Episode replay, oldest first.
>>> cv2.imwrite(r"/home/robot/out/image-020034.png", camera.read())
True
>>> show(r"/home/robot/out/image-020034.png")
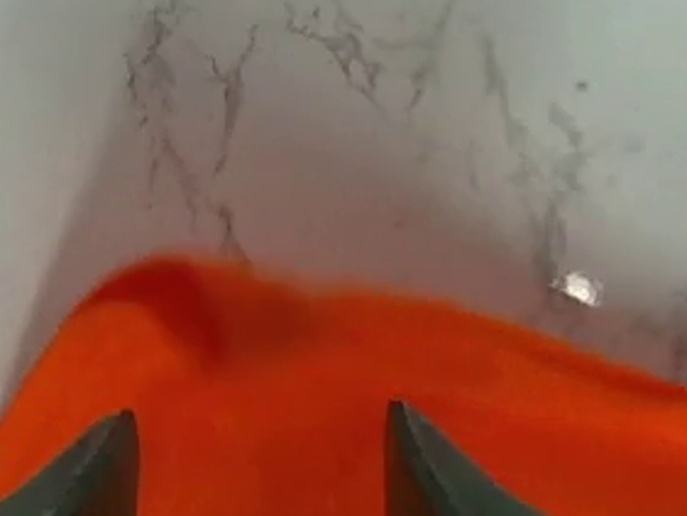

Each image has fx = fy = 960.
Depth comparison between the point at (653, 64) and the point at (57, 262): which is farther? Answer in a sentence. The point at (653, 64) is the more distant one.
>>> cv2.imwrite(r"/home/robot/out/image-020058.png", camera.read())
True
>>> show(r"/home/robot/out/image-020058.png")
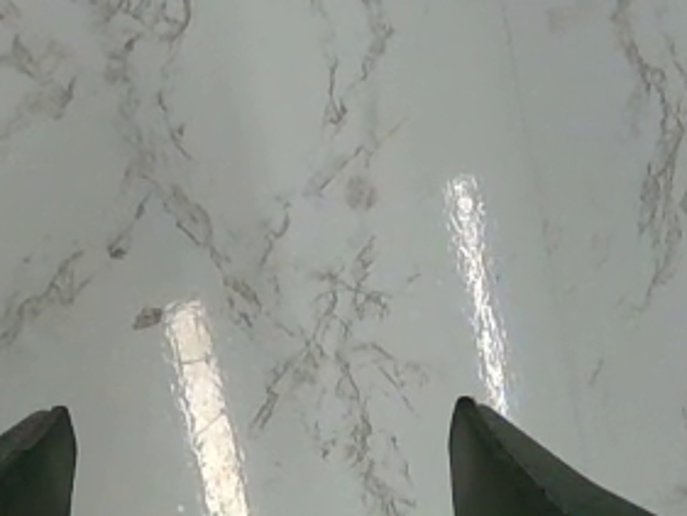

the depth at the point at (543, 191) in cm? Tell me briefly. Maybe 39.7 centimetres.
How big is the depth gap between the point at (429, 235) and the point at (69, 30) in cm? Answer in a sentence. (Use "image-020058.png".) Depth difference is 5.6 centimetres.
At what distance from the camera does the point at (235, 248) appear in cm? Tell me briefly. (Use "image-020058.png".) 33.8 centimetres, roughly.
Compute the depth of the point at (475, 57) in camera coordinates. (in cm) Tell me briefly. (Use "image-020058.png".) 38.6 centimetres or so.
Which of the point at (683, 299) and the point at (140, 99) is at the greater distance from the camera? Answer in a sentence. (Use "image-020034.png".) The point at (683, 299) is deeper.
